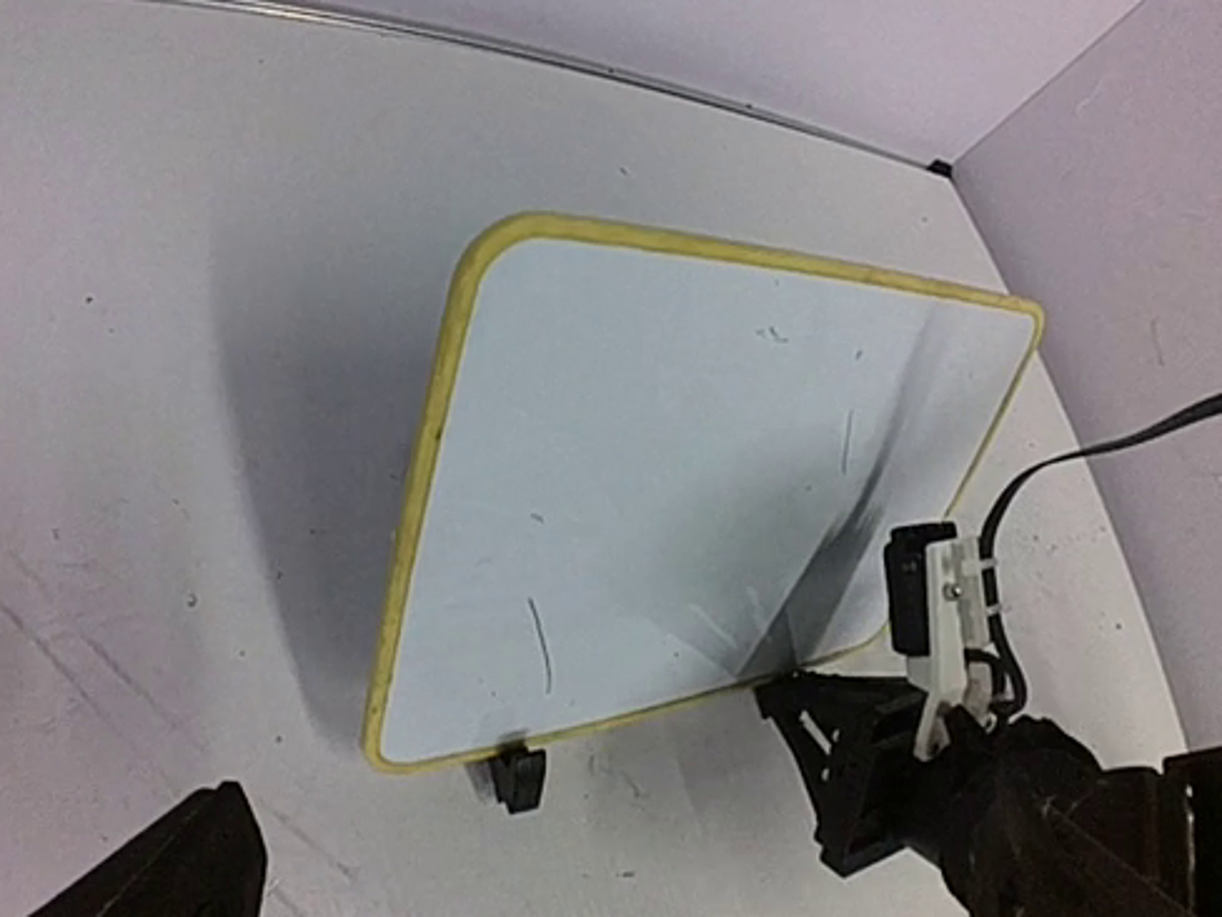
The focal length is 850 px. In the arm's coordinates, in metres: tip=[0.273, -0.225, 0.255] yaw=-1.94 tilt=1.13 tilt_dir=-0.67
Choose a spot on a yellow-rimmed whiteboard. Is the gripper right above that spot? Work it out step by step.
Yellow-rimmed whiteboard: pixel (682, 432)
Going straight down, the gripper lands at: (267, 868)
Gap right in the picture ≈ 0.082 m
Gap up in the picture ≈ 0.139 m
Picture right, in the arm's axes = (cos(yaw), sin(yaw)) = (cos(-1.94), sin(-1.94)) = (-0.361, -0.933)
Picture up, in the arm's axes = (-sin(yaw), cos(yaw)) = (0.933, -0.361)
Move = gap right × picture right + gap up × picture up = 0.082 × (-0.361, -0.933) + 0.139 × (0.933, -0.361) = (0.100, -0.127) m
Target = tip + move = (0.273, -0.225) + (0.100, -0.127) = (0.373, -0.352) m
Length of the move = √(0.100² + (-0.127)²) = 0.162 m
Lined up (within 0.02 m)? 0.162 ≥ 0.02, so no
